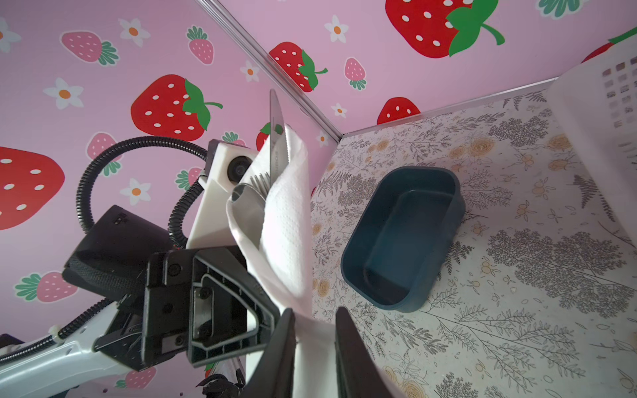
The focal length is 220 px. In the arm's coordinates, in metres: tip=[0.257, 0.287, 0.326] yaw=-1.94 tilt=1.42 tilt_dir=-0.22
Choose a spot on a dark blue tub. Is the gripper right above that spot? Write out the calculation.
Dark blue tub: at (399, 243)
Spot straight below the gripper: (312, 321)
Gap right in the picture ≈ -0.050 m (measured parallel to the ground, though from here the point appears right of the landing spot)
Gap up in the picture ≈ 0.246 m
Picture right, in the arm's axes = (cos(yaw), sin(yaw)) = (cos(-1.94), sin(-1.94)) = (-0.361, -0.933)
Picture up, in the arm's axes = (-sin(yaw), cos(yaw)) = (0.933, -0.361)
Move = gap right · picture right + gap up · picture up = -0.050 · (-0.361, -0.933) + 0.246 · (0.933, -0.361) = (0.248, -0.042) m
Goal = tip + move = (0.257, 0.287) + (0.248, -0.042) = (0.505, 0.245) m
Length of the move = √(0.248² + (-0.042)²) = 0.252 m
Lined up (within 0.02 m)? 0.252 ≥ 0.02, so no
